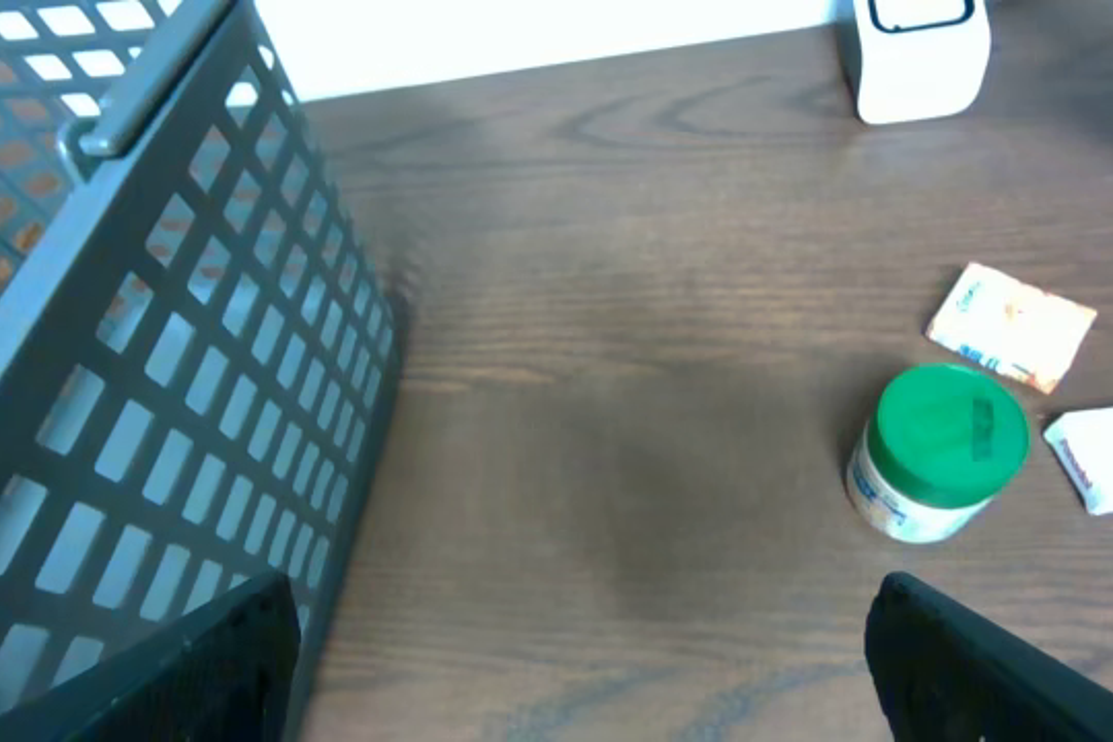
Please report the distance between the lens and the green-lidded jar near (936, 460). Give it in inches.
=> roughly 11.9 in
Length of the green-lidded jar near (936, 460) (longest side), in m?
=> roughly 0.095 m
